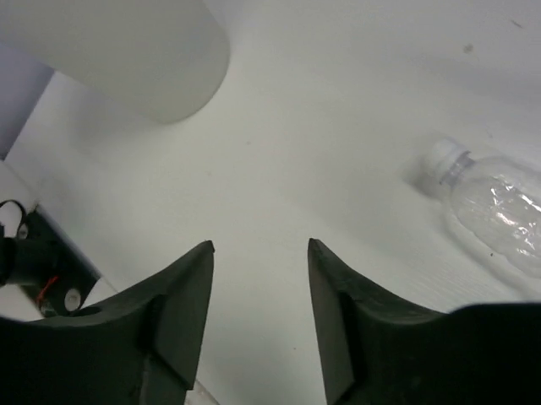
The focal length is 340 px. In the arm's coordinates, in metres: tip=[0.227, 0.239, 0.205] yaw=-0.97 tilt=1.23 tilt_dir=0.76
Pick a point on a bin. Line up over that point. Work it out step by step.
Bin: at (144, 58)
Spot straight below the gripper: (349, 281)
Error right in the image ≈ -0.161 m
Error up in the image ≈ 0.218 m
Image right, in the arm's axes = (cos(yaw), sin(yaw)) = (cos(-0.97), sin(-0.97)) = (0.565, -0.825)
Image up, in the arm's axes = (-sin(yaw), cos(yaw)) = (0.825, 0.565)
Move = error right × image right + error up × image up = -0.161 × (0.565, -0.825) + 0.218 × (0.825, 0.565) = (0.089, 0.256) m
New position = tip + move = (0.227, 0.239) + (0.089, 0.256) = (0.316, 0.495) m
Distance to move = √(0.089² + 0.256²) = 0.271 m
Lined up before the move (within 0.02 m)? 0.271 ≥ 0.02, so no
